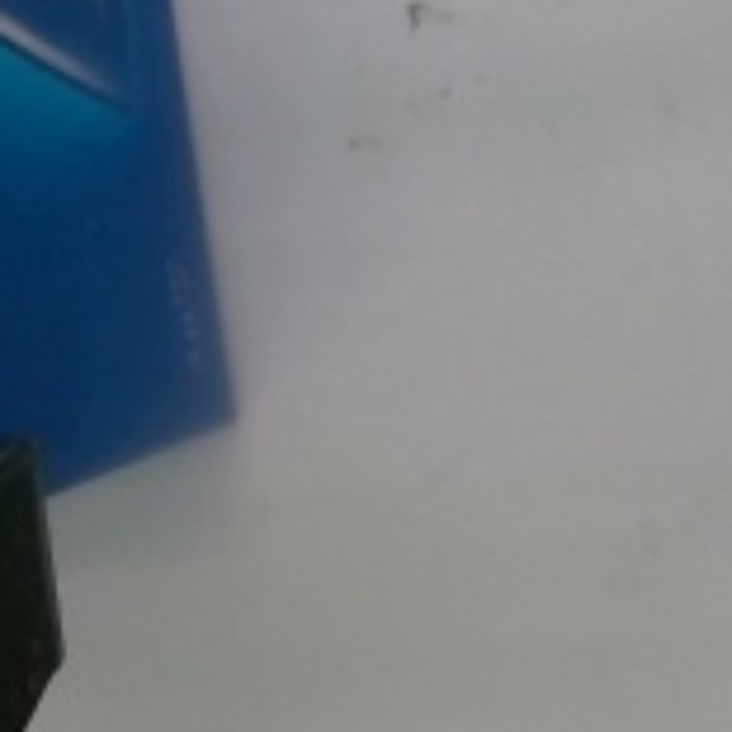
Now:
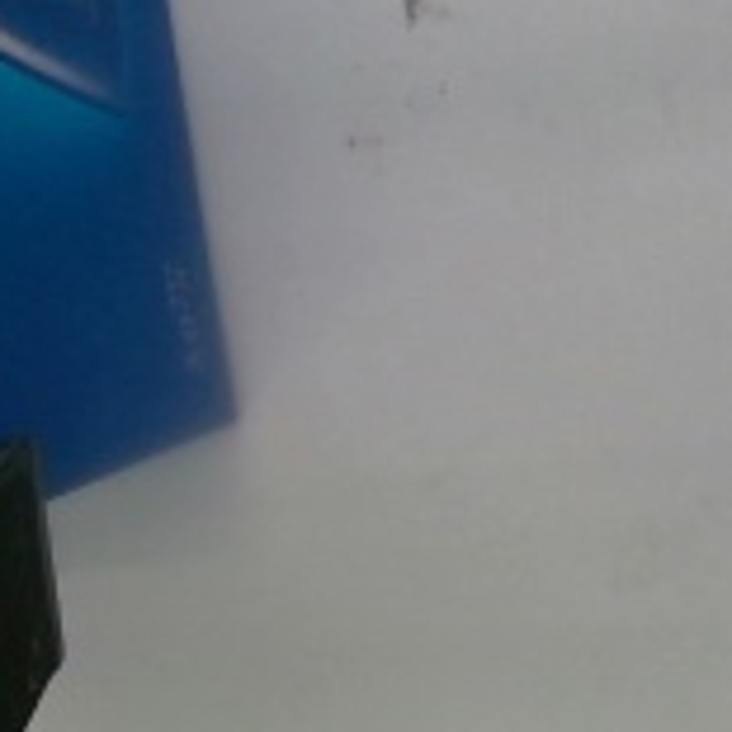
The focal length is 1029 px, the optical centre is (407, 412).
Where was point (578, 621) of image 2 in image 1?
[575, 621]
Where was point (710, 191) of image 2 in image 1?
[709, 195]
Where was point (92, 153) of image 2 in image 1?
[99, 148]
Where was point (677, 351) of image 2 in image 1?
[675, 354]
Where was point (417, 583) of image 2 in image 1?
[415, 583]
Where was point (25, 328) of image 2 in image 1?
[36, 320]
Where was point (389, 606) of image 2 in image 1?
[386, 607]
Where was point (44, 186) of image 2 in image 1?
[55, 179]
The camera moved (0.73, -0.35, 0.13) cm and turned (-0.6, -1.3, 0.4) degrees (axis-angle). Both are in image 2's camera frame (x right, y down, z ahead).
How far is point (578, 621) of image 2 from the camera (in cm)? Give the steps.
Match in image 1: (575, 621)
Lens distortion: small
Without the rotation = (575, 621) rotated by (0.6, 1.3, -0.4) degrees = (600, 609)
Disparity in x = 600 - 578 = 22 px
Pixels from centre = 600 - 407 = 193 px
Depth = (focal length * move right - pixels from centre * move ahead) / disparity = (1029 * 0.73 - 193 * 0.13) / 22 = (751.17 - 25.09) / 22 = 726.08 / 22 = 33.0 cm
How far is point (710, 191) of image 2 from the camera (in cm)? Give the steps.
Match in image 1: (709, 195)
Lens distortion: small
Without the rotation = (709, 195) rotated by (0.6, 1.3, -0.4) degrees = (734, 180)
Disparity in x = 734 - 710 = 24 px
Pixels from centre = 734 - 407 = 327 px
Depth = (focal length * move right - pixels from centre * move ahead) / disparity = (1029 * 0.73 - 327 * 0.13) / 24 = (751.17 - 42.51) / 24 = 708.66 / 24 = 29.5 cm
